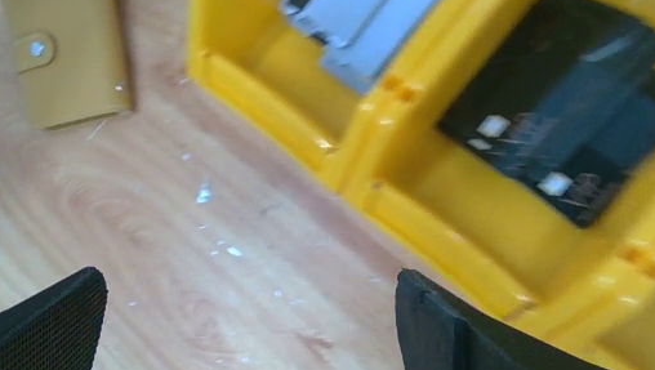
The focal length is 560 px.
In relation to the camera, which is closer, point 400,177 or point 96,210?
point 400,177

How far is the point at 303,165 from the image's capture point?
30.7 cm

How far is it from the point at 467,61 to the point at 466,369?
211 mm

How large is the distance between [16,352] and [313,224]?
24.8cm

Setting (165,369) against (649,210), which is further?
(165,369)

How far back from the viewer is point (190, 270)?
0.35m

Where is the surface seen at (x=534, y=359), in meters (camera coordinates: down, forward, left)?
(0.027, 0.088, -0.032)

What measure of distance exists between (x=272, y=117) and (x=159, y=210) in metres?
0.11

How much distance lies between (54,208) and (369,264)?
0.726 feet

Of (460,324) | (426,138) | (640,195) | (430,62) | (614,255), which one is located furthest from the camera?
(426,138)

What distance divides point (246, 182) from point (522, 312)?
0.570 ft

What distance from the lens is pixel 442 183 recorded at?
32.0 centimetres

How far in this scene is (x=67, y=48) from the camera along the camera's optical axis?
0.36 metres

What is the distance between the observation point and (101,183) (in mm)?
366

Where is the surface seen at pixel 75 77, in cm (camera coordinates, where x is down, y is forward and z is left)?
(-7.2, 36.2, 17.1)

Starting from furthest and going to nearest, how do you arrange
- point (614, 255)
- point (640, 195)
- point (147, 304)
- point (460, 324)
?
point (147, 304), point (640, 195), point (614, 255), point (460, 324)

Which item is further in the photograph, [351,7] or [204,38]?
[351,7]

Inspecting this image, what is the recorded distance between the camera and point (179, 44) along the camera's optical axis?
14.47 inches

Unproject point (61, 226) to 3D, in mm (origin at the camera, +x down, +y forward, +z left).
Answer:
(29, 368, 185)

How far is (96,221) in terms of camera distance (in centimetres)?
36.3

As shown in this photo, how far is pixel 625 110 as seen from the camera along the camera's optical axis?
297 millimetres

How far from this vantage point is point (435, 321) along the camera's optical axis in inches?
4.51

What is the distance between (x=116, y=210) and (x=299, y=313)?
142 millimetres
